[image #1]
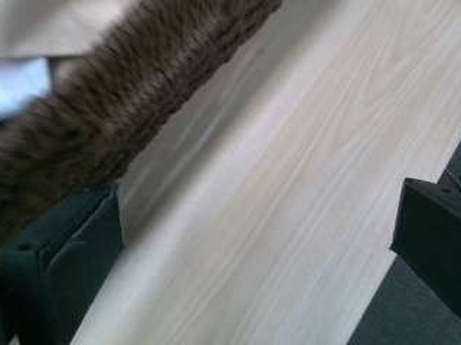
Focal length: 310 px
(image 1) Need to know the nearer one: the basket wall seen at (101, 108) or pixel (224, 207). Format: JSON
{"result": "basket wall seen at (101, 108)"}

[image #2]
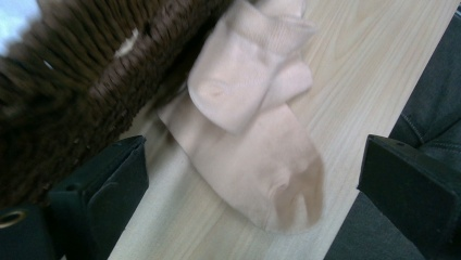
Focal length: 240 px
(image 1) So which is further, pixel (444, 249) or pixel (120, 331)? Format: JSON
{"result": "pixel (120, 331)"}

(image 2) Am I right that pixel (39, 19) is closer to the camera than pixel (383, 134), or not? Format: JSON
{"result": true}

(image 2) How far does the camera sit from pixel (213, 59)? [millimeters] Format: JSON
{"result_mm": 138}

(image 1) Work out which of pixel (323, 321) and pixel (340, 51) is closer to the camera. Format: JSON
{"result": "pixel (323, 321)"}

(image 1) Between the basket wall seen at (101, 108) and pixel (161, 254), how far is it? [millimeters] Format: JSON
{"result_mm": 112}

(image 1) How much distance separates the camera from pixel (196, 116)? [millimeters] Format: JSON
{"result_mm": 200}

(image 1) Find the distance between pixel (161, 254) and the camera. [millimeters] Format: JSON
{"result_mm": 184}

